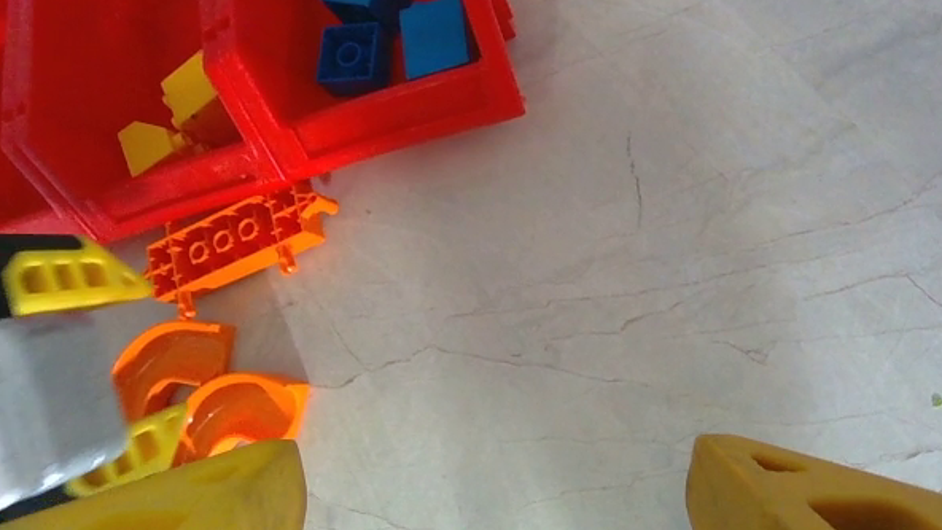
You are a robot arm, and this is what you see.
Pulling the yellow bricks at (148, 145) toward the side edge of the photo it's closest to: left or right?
left
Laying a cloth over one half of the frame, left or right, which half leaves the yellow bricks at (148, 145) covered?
left
